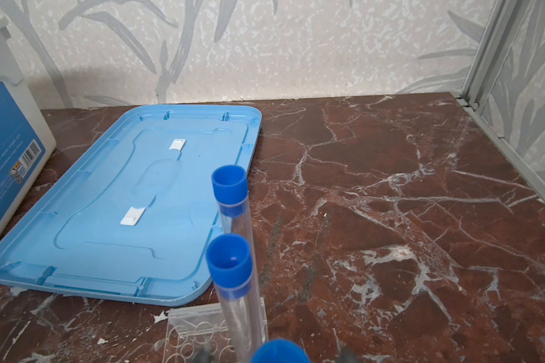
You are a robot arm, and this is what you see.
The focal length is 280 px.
Q1. If you counted objects on each side of the photo's vertical midline, which side's count, left or right, would leave out the lid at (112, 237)?
A1. right

Q2. Knock the tube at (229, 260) into the lid: which way does the lid go on camera, left or right?
A2. left

Q3. If the two were slid sideways, each keeping its distance from the camera, until they overlapped in the picture, which of the lid or the tube would be partly hidden?
A3. the lid

